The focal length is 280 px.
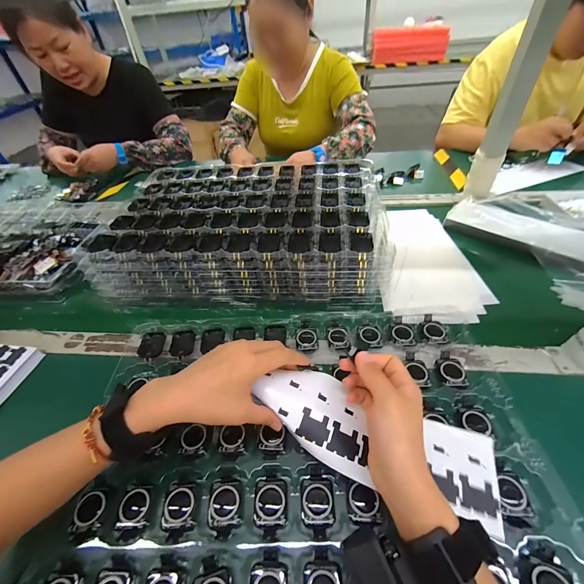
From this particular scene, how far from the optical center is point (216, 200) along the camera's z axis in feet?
1.801

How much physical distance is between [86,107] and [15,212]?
471mm

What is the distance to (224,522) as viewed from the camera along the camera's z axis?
274mm

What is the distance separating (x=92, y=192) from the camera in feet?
2.847

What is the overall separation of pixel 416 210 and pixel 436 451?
53.7cm

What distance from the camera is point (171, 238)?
460 mm

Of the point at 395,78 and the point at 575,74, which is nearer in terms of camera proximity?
the point at 575,74

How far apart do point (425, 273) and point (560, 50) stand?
818 millimetres

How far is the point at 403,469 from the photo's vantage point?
0.212 m

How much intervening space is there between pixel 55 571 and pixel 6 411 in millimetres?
239

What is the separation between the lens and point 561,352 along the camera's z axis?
0.379 meters

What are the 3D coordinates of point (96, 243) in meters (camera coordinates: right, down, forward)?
(-0.322, -0.081, 0.467)

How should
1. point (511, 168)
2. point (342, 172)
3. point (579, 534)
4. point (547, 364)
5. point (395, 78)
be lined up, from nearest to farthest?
point (579, 534) < point (547, 364) < point (342, 172) < point (511, 168) < point (395, 78)

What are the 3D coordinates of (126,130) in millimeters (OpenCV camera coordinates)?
(-622, -604, 1063)

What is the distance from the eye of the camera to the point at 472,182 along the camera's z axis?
0.649 metres

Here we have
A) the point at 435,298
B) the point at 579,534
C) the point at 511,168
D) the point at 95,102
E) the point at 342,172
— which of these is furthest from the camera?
the point at 95,102

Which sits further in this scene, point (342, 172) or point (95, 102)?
point (95, 102)

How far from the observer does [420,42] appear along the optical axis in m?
2.028

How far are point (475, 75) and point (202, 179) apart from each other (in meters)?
0.876

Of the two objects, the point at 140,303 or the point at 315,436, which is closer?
the point at 315,436

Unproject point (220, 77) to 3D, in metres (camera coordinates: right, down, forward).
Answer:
(-0.574, -1.725, 2.278)

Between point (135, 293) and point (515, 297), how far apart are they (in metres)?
0.712

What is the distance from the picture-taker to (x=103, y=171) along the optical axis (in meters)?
0.893
